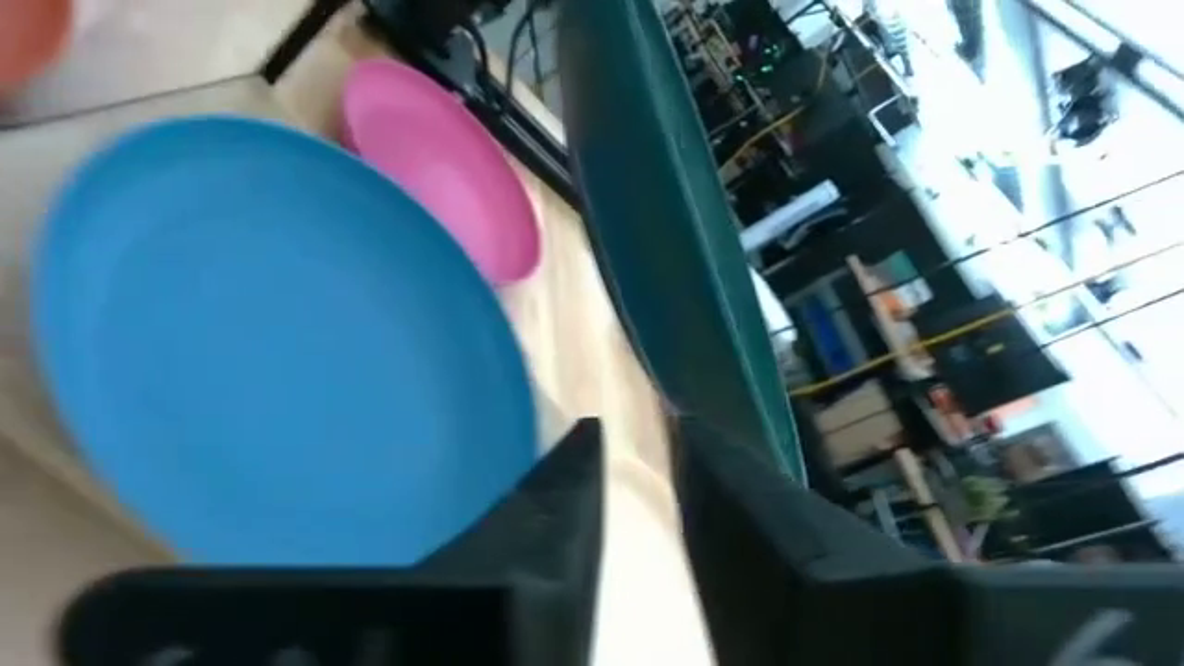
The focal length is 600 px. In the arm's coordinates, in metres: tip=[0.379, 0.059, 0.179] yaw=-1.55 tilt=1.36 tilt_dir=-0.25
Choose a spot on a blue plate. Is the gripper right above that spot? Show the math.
Blue plate: at (282, 357)
Spot straight below the gripper: (247, 643)
Offset right in the image ≈ -0.031 m, after correcting for the viewing angle (in raw pixels, the point is right of the landing spot)
Offset up in the image ≈ 0.091 m
Image right, in the arm's axes = (cos(yaw), sin(yaw)) = (cos(-1.55), sin(-1.55)) = (0.021, -1.000)
Image up, in the arm's axes = (-sin(yaw), cos(yaw)) = (1.000, 0.021)
Move = offset right × image right + offset up × image up = -0.031 × (0.021, -1.000) + 0.091 × (1.000, 0.021) = (0.090, 0.033) m
New position = tip + move = (0.379, 0.059) + (0.090, 0.033) = (0.469, 0.092) m
Distance to move = √(0.090² + 0.033²) = 0.096 m
Lined up (within 0.02 m)? 0.096 ≥ 0.02, so no
